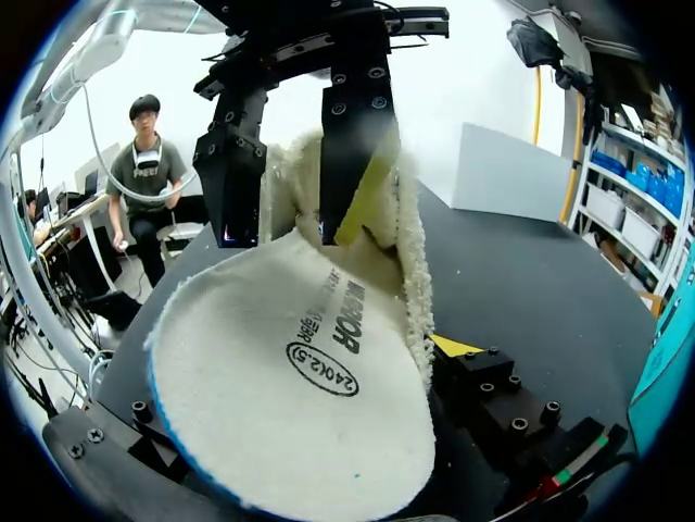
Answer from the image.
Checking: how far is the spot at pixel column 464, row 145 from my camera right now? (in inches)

In camera coordinates, the spot at pixel column 464, row 145 has a depth of 11.1 inches.

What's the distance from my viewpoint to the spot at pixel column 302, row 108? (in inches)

In camera coordinates, the spot at pixel column 302, row 108 has a depth of 49.1 inches.

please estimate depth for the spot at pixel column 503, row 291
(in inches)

In this image, the depth of the spot at pixel column 503, row 291 is roughly 6.6 inches.

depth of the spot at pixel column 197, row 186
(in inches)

In camera coordinates, the spot at pixel column 197, row 186 has a depth of 55.1 inches.

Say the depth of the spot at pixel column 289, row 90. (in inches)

Seen from the camera, the spot at pixel column 289, row 90 lies at a depth of 45.4 inches.

